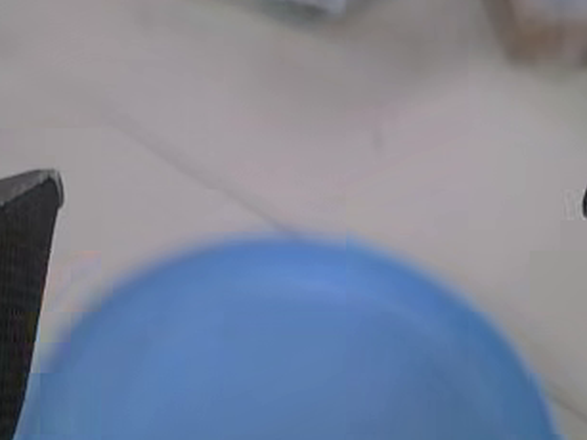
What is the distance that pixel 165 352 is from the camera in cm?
31.7

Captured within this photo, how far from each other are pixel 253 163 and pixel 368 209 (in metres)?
0.072

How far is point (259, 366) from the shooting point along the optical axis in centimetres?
31.9

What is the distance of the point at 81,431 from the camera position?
11.12 inches

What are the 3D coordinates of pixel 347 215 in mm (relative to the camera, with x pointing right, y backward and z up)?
(27, -405, 3)

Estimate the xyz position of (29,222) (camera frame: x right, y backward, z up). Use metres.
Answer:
(-0.032, -0.089, 0.000)

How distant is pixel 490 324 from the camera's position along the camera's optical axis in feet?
1.085

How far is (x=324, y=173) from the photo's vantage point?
430mm

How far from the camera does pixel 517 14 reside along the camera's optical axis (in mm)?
536

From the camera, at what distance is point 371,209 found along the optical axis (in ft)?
1.341

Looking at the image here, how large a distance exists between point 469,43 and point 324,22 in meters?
0.105

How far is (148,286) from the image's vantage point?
31.7 cm

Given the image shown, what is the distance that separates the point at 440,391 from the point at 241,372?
8.0 cm

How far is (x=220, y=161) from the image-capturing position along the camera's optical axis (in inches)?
16.99

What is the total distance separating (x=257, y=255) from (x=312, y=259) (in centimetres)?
2.6

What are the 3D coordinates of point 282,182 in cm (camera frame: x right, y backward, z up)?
(-0.7, -42.1, 2.1)
